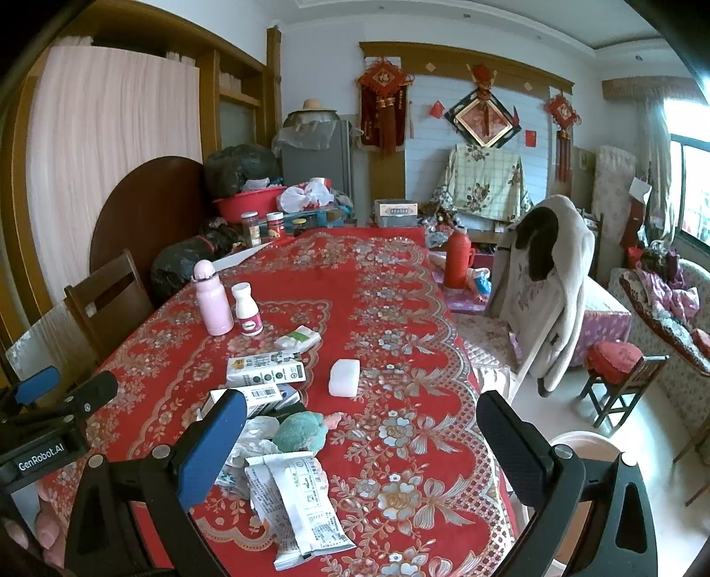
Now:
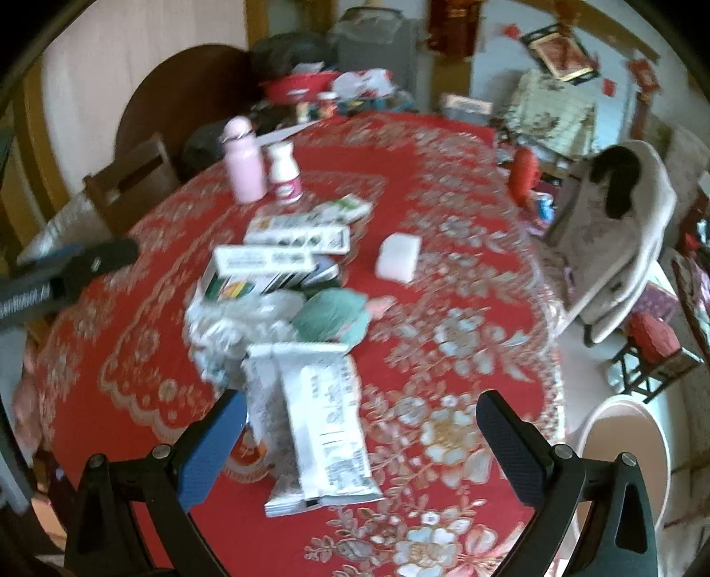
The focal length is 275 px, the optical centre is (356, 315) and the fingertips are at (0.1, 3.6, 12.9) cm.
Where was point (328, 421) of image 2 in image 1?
[308, 500]
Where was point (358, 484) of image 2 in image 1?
[336, 539]
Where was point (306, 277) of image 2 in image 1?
[278, 403]
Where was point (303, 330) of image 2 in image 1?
[282, 445]
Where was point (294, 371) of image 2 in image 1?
[281, 471]
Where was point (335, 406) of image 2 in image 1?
[311, 490]
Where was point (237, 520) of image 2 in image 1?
out of view
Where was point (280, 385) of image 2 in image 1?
[272, 481]
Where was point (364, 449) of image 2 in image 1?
[336, 517]
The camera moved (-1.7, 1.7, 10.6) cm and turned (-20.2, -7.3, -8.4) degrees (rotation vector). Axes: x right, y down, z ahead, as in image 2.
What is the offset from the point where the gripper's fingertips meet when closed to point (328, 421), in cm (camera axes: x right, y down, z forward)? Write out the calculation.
Match in image 1: (308, 500)
Lens distortion: too large to triangulate
Depth by eye ≈ 17.3 cm
Right of the camera ≈ -1.9 cm
Down from the camera ≈ 7.1 cm
From the fingertips = (right, down, depth) - fingertips = (-1.9, 7.1, 17.3) - (0.1, 3.6, 12.9) = (-2.0, 3.5, 4.4) cm
Between the fingers? no
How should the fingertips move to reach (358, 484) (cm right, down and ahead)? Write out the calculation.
Match in image 1: (336, 539)
Lens distortion: too large to triangulate
Depth by eye ≈ 16.0 cm
Right of the camera ≈ 0.1 cm
Down from the camera ≈ 11.4 cm
From the fingertips = (right, down, depth) - fingertips = (0.1, 11.4, 16.0) - (0.1, 3.6, 12.9) = (0.0, 7.8, 3.1) cm
Between the fingers? no
